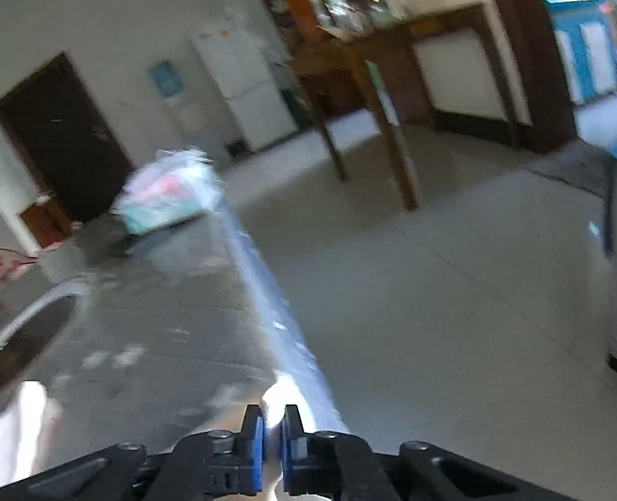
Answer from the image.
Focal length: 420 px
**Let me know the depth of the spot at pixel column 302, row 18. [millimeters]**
3653 mm

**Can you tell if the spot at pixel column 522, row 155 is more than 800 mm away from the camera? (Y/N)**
Y

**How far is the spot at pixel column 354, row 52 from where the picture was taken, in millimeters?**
1502 mm

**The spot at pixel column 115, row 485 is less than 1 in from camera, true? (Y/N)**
N

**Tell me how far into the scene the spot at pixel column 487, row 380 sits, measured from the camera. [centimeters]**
90.8 cm

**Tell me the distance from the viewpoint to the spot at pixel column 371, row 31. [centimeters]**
152.8 cm

